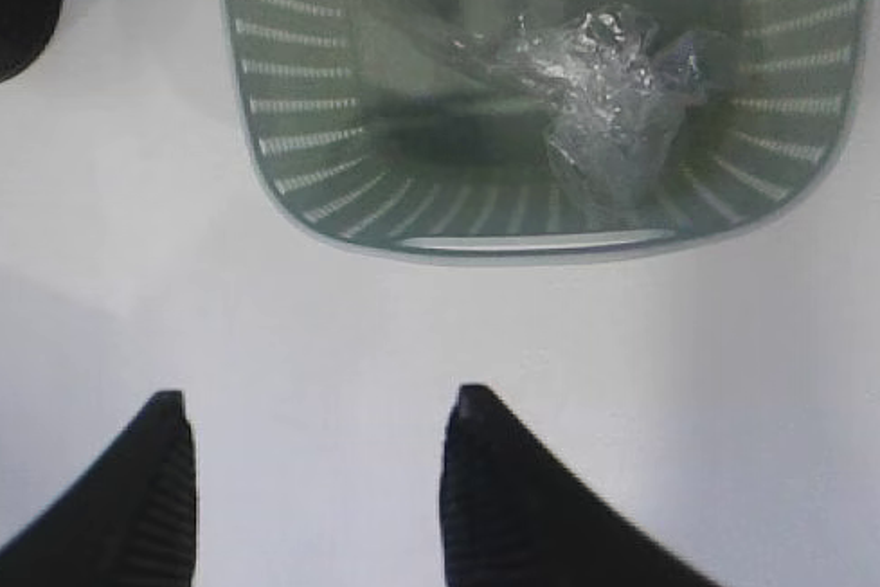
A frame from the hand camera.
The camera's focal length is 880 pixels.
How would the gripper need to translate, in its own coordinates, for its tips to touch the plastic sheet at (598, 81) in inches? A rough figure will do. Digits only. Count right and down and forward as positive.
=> +3, +0, +6
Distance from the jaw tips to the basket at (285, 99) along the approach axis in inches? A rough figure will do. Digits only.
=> 6
